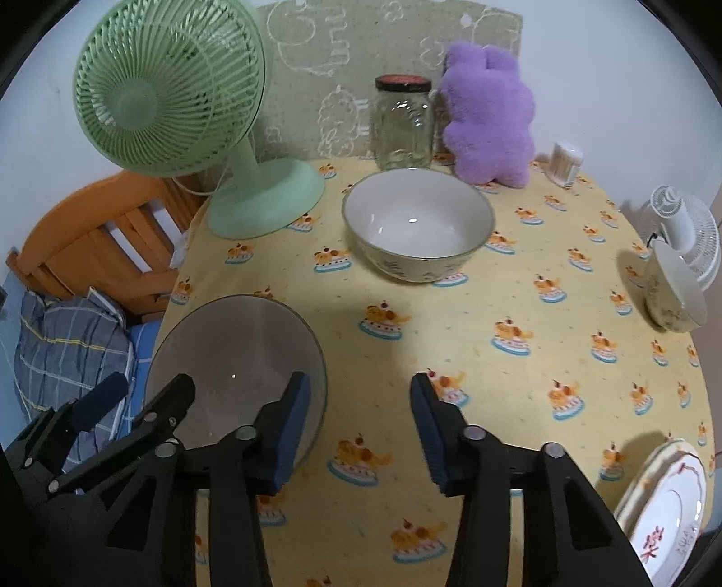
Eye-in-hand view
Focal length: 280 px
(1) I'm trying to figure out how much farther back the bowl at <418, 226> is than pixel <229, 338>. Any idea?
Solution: About 3.2 inches
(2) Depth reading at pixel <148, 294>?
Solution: About 24.3 inches
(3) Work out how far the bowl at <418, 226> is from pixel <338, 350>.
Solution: About 5.5 inches
